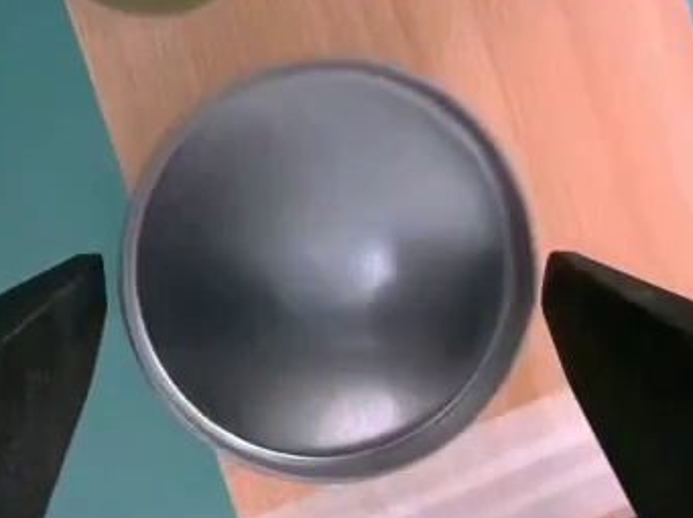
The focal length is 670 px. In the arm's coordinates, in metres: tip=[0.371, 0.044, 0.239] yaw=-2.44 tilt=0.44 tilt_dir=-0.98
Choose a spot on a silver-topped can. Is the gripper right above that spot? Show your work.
Silver-topped can: pixel (324, 283)
Spot straight below the gripper: (330, 281)
Gap right in the picture ≈ -0.001 m
Gap up in the picture ≈ -0.001 m
Picture right, in the arm's axes = (cos(yaw), sin(yaw)) = (cos(-2.44), sin(-2.44)) = (-0.764, -0.645)
Picture up, in the arm's axes = (-sin(yaw), cos(yaw)) = (0.645, -0.764)
Move = gap right × picture right + gap up × picture up = -0.001 × (-0.764, -0.645) + (-0.001) × (0.645, -0.764) = (0.000, 0.001) m
Goal = tip + move = (0.371, 0.044) + (0.000, 0.001) = (0.371, 0.045) m
Distance to move = √(0.000² + 0.001²) = 0.001 m
Lined up (within 0.02 m)? 0.001 < 0.02, so yes
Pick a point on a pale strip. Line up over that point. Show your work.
Pale strip: pixel (486, 496)
Spot straight below the gripper: (330, 281)
Gap right in the picture ≈ 0.062 m
Gap up in the picture ≈ -0.075 m
Picture right, in the arm's axes = (cos(yaw), sin(yaw)) = (cos(-2.44), sin(-2.44)) = (-0.764, -0.645)
Picture up, in the arm's axes = (-sin(yaw), cos(yaw)) = (0.645, -0.764)
Move = gap right × picture right + gap up × picture up = 0.062 × (-0.764, -0.645) + (-0.075) × (0.645, -0.764) = (-0.096, 0.017) m
Goal = tip + move = (0.371, 0.044) + (-0.096, 0.017) = (0.275, 0.061) m
Distance to move = √((-0.096)² + 0.017²) = 0.097 m
Lined up before the move (within 0.02 m)? 0.097 ≥ 0.02, so no
